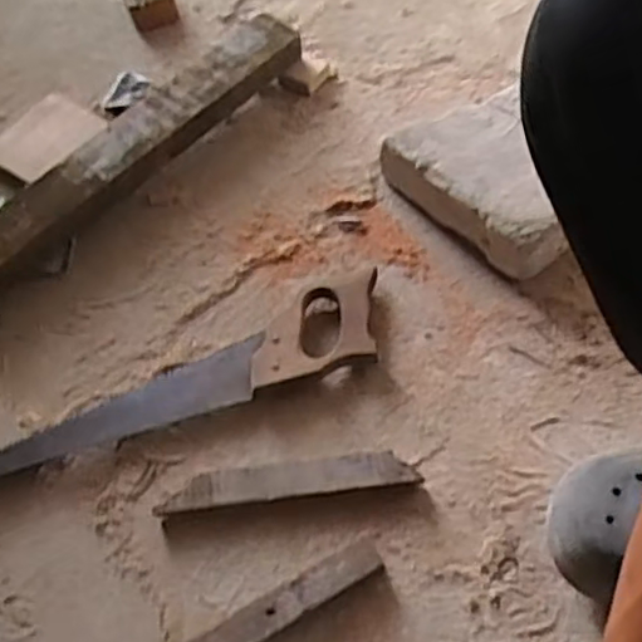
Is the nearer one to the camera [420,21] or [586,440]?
[586,440]

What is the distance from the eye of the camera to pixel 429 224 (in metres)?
0.788

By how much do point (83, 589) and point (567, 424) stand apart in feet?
1.374

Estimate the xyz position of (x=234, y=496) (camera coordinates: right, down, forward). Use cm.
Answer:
(-7.0, 14.2, 64.3)

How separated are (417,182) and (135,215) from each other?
0.979 ft

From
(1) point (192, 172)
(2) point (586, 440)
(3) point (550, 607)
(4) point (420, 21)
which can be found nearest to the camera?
(3) point (550, 607)

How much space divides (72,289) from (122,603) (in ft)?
1.021

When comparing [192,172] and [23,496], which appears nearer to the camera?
[23,496]

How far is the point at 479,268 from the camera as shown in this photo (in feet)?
2.493

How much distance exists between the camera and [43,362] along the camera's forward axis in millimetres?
746

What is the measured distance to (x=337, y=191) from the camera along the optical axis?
824mm

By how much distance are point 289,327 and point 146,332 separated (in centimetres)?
14.5

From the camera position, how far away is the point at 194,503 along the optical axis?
646 millimetres

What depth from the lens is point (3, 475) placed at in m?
0.683

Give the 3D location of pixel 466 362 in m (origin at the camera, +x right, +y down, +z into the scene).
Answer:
(0.131, 0.037, 0.707)

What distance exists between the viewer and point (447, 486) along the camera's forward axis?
25.48 inches

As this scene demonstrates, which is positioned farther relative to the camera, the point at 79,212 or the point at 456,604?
the point at 79,212

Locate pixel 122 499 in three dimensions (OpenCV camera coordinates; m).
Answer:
(-0.166, 0.149, 0.669)

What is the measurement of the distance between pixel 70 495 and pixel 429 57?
61.8 cm

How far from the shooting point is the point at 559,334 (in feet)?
2.334

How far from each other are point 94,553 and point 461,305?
38.6 centimetres

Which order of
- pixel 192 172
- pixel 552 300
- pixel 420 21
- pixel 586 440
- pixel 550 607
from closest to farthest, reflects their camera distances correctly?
pixel 550 607
pixel 586 440
pixel 552 300
pixel 192 172
pixel 420 21

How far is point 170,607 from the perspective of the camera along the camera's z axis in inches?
24.51
